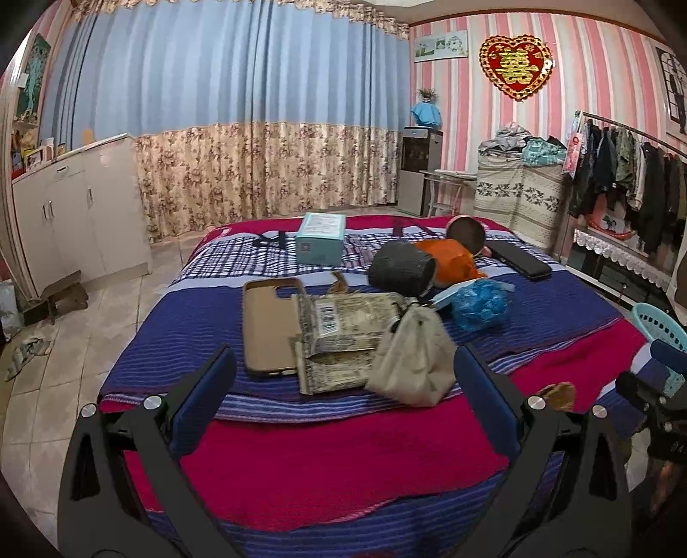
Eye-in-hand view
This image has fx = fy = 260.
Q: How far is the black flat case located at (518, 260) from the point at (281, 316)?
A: 16.6 inches
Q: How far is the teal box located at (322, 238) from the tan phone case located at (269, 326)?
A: 6.7 inches
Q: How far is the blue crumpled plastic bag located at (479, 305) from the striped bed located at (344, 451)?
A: 7.7 inches
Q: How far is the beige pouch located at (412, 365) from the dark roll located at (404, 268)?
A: 6.1 inches
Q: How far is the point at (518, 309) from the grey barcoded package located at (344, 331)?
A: 9.7 inches
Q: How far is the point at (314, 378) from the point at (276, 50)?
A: 105.4 inches
